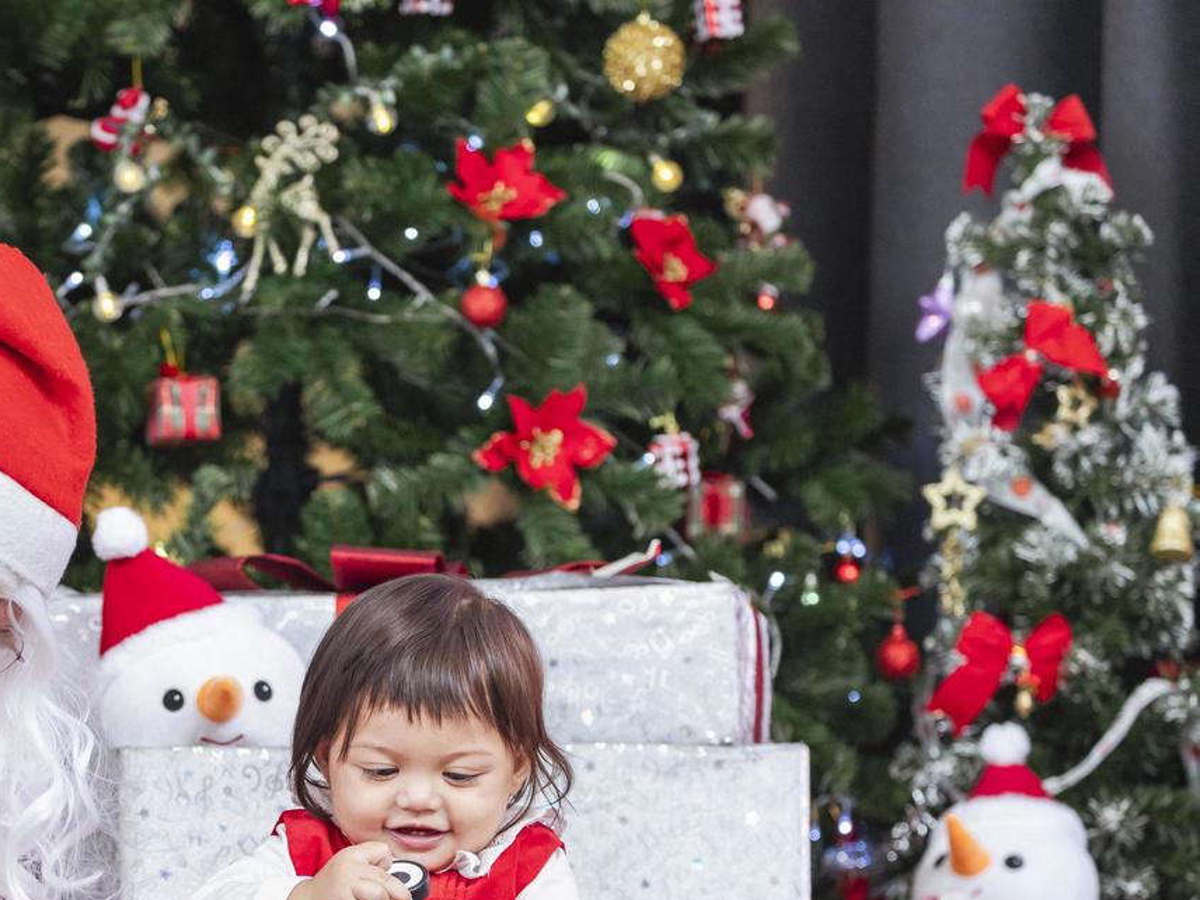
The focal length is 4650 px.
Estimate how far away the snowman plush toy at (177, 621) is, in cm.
359.1
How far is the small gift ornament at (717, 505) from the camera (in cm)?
432.4
